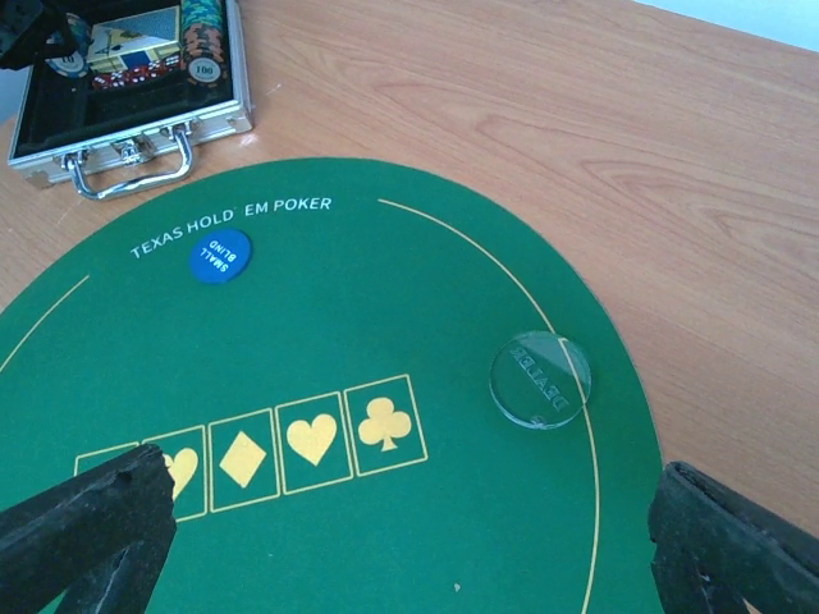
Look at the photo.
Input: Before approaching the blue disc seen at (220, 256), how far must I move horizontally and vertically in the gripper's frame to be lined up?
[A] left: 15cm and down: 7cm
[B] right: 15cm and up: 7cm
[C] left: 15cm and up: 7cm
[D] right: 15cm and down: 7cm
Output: [A]
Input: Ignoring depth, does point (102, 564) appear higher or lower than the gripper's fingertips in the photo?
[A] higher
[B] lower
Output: [B]
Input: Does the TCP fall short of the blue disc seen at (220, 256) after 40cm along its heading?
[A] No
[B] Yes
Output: [A]
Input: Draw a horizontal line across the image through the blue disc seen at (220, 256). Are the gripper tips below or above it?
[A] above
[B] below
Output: [B]
